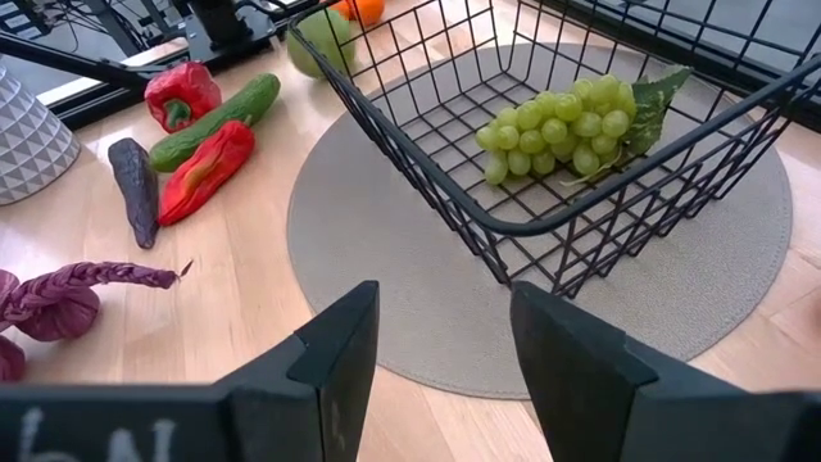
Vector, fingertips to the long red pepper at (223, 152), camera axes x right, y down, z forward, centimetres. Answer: [-19.5, -9.7, 29.0]
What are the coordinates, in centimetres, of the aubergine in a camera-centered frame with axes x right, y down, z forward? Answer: [-27.5, -5.7, 40.4]
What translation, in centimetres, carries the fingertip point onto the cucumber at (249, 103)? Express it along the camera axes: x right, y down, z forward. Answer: [-19.0, -16.0, 33.8]
